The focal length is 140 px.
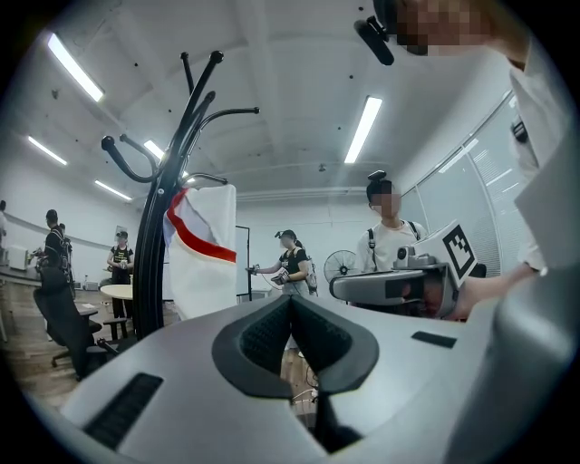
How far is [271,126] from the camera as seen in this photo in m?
2.407

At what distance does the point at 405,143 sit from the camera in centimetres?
218.1

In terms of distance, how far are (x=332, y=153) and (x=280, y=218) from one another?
2.176 meters

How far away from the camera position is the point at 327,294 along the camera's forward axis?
2.928 metres

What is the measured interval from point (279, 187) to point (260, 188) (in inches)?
21.39

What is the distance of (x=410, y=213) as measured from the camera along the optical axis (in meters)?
2.361

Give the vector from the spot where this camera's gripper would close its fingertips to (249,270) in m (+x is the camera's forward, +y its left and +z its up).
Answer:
(1.426, 0.500, -0.413)

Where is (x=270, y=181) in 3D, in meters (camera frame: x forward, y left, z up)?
(3.774, 0.605, 1.409)

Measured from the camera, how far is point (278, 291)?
2926mm

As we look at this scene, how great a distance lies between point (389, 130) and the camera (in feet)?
6.974

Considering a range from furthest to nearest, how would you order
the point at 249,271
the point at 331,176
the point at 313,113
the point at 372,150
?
the point at 331,176
the point at 372,150
the point at 313,113
the point at 249,271

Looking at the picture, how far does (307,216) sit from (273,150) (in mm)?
1844

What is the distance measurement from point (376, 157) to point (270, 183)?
289.1cm

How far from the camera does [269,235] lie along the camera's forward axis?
3.357 metres

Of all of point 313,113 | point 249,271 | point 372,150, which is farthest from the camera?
point 372,150

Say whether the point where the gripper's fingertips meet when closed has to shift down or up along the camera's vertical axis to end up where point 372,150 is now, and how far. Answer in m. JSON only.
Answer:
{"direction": "up", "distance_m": 1.953}

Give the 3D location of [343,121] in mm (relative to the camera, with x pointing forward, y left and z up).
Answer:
(2318, -1066, 2270)

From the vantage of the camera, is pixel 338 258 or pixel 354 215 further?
pixel 354 215

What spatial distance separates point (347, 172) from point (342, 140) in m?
0.848

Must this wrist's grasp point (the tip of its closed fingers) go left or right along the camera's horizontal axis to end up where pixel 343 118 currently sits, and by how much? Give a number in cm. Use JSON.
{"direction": "right", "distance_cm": 103.5}

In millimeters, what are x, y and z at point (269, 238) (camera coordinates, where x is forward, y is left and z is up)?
(3331, 541, -197)

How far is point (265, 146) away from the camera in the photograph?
9.517ft

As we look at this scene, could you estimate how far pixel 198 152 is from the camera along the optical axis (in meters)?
2.592

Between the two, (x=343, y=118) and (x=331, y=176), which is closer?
(x=343, y=118)

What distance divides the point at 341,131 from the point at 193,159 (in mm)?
3522

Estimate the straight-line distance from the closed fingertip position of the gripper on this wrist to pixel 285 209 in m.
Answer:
3.493

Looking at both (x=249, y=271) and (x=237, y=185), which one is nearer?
(x=249, y=271)
